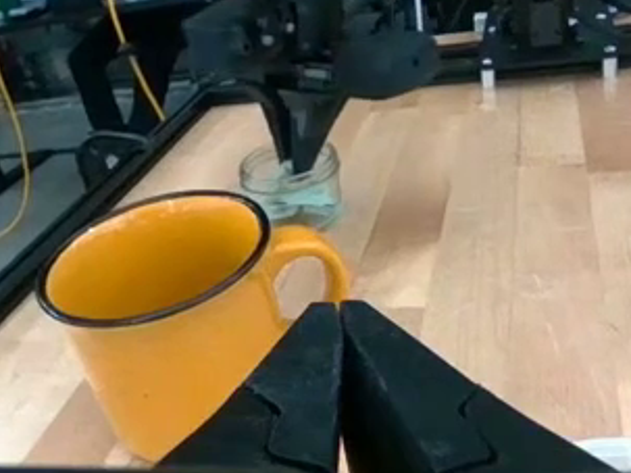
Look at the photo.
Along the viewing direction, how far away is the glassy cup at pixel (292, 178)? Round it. 48 centimeters.
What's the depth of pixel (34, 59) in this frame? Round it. 361 centimeters.
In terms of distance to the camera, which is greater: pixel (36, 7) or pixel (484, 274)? Pixel (36, 7).
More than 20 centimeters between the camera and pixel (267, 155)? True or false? True.
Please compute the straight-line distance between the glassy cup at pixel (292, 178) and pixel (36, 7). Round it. 213 centimeters.
